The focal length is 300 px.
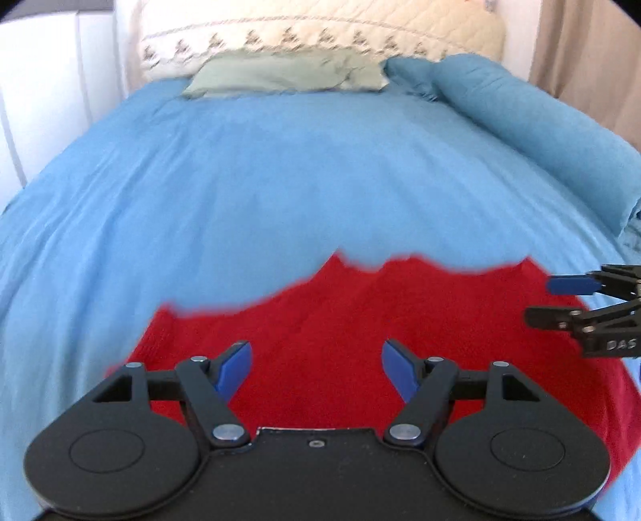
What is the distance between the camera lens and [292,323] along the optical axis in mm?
222

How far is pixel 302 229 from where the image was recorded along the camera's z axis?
30.8cm

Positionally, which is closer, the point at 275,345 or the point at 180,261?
the point at 275,345

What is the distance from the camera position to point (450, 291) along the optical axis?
256 millimetres

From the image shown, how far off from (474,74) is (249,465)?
1.057 meters

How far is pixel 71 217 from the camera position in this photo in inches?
11.78

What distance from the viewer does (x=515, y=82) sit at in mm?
559

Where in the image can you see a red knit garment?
(360,316)

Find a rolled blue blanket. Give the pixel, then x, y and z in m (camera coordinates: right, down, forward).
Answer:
(540, 132), at (0.525, -0.345, 0.495)

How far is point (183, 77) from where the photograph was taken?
93.5 cm

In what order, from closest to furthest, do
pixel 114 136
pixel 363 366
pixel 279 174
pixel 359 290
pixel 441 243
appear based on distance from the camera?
pixel 363 366 → pixel 359 290 → pixel 441 243 → pixel 279 174 → pixel 114 136

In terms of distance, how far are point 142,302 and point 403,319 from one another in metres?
0.221

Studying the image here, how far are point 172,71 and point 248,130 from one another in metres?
0.884

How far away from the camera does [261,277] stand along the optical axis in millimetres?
257

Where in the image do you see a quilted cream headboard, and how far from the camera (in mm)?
(320,28), 946 mm

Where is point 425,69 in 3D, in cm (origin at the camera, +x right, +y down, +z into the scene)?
(41.8, -82.0, 90.3)

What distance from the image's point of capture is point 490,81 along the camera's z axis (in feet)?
2.060

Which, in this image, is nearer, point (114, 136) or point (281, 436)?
point (281, 436)

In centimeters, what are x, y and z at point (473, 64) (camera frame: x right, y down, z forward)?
(51.2, -70.7, 69.6)

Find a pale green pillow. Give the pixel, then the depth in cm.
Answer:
(280, 76), 76.8 cm

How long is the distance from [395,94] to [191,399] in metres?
1.063

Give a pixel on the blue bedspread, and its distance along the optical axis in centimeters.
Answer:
(280, 180), 37.7 centimeters
